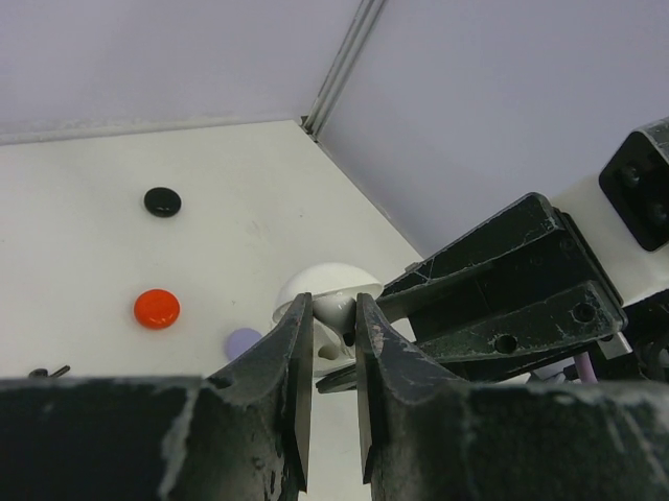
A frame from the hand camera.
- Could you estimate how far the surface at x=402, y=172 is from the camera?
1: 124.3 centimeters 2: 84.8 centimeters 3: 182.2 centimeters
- 2: 84.8 centimeters
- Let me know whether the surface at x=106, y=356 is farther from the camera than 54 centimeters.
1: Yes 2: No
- 2: No
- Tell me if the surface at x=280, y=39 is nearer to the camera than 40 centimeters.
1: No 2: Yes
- 1: No
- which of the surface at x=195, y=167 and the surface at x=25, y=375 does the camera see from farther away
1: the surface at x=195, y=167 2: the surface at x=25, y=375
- 1: the surface at x=195, y=167
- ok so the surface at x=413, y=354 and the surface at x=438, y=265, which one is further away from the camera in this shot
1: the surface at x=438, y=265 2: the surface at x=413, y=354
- 1: the surface at x=438, y=265
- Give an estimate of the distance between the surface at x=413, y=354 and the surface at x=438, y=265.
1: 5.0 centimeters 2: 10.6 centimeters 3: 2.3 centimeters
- 2: 10.6 centimeters
